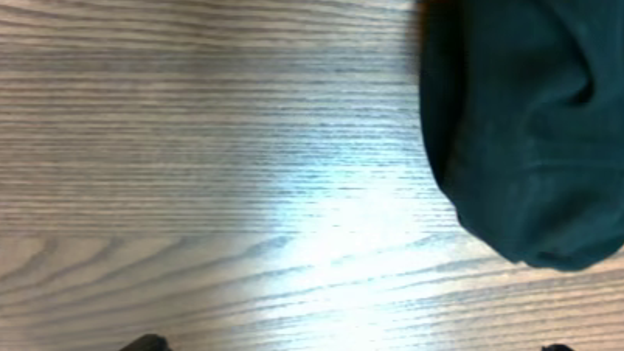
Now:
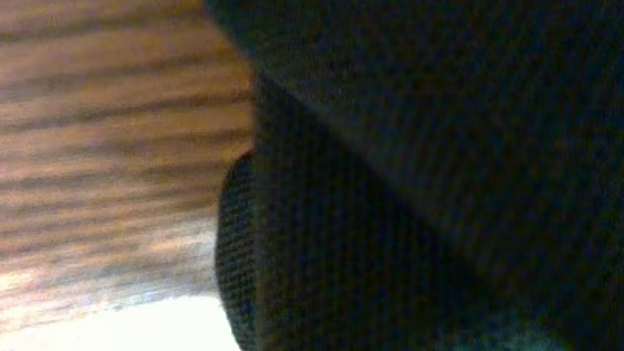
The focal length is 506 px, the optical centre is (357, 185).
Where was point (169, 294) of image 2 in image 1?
[360, 70]
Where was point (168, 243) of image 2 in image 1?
[368, 43]
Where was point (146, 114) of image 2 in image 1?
out of view
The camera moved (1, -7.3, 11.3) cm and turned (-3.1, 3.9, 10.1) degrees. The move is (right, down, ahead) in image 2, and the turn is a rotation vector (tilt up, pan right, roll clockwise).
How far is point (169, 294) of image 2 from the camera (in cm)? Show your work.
Same point in image 1: (360, 70)
Lens distortion: small
Corrected for the turn = (360, 70) rotated by (3.1, -3.9, -10.1) degrees = (302, 45)
Shift in y = 45 - 294 = -249 px
Pixels from centre = 45 - 185 = -140 px
Depth = (focal length * move down - pixels from centre * move ahead) / shift = (506 * (-7.3) - (-140) * 11.3) / (-249) = (-3693.8 - (-1582)) / (-249) = -2111.8 / (-249) = 8.5 cm
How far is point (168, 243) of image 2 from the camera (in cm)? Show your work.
Same point in image 1: (368, 43)
Lens distortion: small
Corrected for the turn = (368, 43) rotated by (3.1, -3.9, -10.1) degrees = (306, 16)
Shift in y = 16 - 243 = -227 px
Pixels from centre = 16 - 185 = -169 px
Depth = (focal length * move down - pixels from centre * move ahead) / shift = (506 * (-7.3) - (-169) * 11.3) / (-227) = (-3693.8 - (-1909.7)) / (-227) = -1784.1 / (-227) = 7.9 cm
